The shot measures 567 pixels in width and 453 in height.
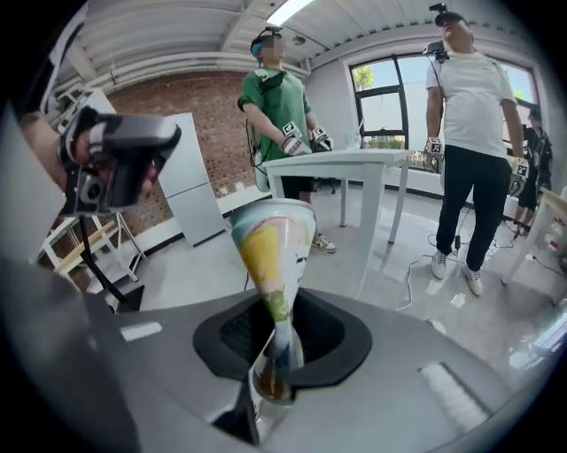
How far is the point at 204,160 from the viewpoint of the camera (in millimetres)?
1718

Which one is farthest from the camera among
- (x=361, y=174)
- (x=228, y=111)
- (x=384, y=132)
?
(x=384, y=132)

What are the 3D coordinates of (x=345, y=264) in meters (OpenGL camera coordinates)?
(0.422, -0.309, -0.925)

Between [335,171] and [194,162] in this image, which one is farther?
[194,162]

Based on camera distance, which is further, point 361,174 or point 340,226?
point 340,226

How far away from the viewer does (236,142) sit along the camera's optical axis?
76.45 inches

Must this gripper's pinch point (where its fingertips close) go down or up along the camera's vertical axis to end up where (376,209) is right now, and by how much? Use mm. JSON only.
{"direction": "up", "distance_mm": 93}

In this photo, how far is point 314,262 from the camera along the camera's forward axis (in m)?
1.005

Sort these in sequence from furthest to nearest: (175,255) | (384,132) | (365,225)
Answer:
(384,132), (175,255), (365,225)

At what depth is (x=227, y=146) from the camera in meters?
1.872

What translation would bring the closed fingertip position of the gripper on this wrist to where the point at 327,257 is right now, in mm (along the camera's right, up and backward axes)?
(318, -221, -913)

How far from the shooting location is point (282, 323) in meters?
0.069

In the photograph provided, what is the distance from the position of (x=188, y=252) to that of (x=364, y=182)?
5.931 feet

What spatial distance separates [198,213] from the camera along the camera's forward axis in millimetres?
1387

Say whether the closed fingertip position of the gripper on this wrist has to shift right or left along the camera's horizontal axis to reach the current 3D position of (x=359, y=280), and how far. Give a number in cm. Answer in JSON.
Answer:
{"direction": "right", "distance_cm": 29.4}

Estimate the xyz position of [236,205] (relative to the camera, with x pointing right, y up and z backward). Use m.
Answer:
(-0.918, 0.315, -2.249)

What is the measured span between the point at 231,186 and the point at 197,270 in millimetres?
1493

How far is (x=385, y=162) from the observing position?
0.863ft

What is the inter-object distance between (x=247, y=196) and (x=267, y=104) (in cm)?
186.4

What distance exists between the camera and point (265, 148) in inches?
29.91

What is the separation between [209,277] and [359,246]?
115.2 cm

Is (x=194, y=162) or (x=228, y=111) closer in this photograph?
(x=194, y=162)

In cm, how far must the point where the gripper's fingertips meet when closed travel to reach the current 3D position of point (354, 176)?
36.9

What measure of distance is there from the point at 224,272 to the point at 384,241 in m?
1.440

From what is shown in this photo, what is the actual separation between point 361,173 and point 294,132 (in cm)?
46.1

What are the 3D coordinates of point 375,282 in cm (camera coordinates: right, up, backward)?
(56.7, -38.7, -74.0)

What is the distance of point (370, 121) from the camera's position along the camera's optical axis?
197.9 centimetres
